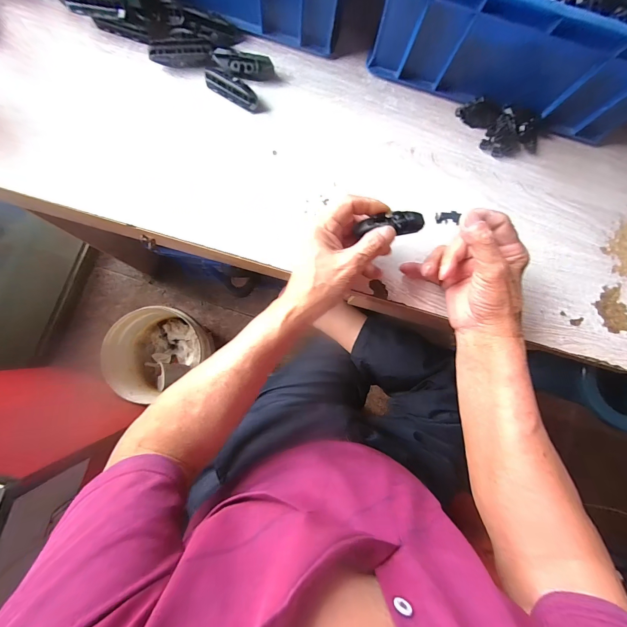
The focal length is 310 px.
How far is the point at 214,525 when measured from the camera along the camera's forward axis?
232 mm

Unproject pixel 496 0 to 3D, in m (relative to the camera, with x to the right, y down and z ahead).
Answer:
(0.172, -0.294, 0.288)

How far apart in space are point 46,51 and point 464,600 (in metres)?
0.679

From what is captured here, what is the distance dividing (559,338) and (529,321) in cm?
4.1

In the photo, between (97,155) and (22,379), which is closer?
(97,155)

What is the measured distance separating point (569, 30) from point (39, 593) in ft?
2.004

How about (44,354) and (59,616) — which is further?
(44,354)

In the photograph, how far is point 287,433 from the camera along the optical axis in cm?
44.6

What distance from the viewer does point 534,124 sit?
1.326 feet

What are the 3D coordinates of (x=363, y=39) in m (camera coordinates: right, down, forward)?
(0.066, -0.357, 0.399)

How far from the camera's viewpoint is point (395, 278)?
37.2 cm

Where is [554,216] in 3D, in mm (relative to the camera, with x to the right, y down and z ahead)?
(317, -128, 403)

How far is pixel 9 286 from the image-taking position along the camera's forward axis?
1.044 m

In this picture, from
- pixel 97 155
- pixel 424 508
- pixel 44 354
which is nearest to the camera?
pixel 424 508

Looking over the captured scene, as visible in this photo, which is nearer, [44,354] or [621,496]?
[44,354]

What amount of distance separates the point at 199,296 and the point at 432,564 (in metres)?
1.022

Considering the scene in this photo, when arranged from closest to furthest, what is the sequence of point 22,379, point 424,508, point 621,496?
point 424,508 → point 22,379 → point 621,496

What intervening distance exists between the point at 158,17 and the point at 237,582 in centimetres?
55.8

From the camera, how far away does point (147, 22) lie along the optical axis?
0.359 m

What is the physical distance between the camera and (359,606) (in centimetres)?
19.4

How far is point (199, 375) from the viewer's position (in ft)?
1.019

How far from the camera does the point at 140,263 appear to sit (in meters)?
0.941

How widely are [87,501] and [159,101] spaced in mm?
436
